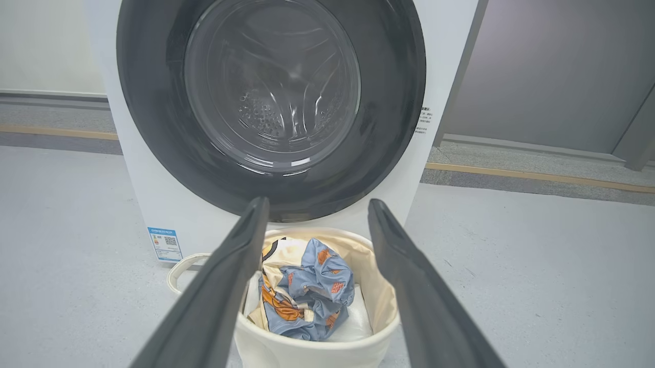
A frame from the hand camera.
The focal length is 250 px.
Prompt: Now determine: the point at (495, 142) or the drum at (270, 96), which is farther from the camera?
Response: the point at (495, 142)

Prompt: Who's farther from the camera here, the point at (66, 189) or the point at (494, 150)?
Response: the point at (494, 150)

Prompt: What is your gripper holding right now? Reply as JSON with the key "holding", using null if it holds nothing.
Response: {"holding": null}

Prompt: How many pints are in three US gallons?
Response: 24 US pints

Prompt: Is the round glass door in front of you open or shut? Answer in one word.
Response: Shut

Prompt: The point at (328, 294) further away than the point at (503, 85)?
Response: nope

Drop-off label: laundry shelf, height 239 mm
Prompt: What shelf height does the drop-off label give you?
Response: The label gives a shelf height of 239 mm.

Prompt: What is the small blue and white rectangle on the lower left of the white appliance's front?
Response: It is a sticker or printed label.

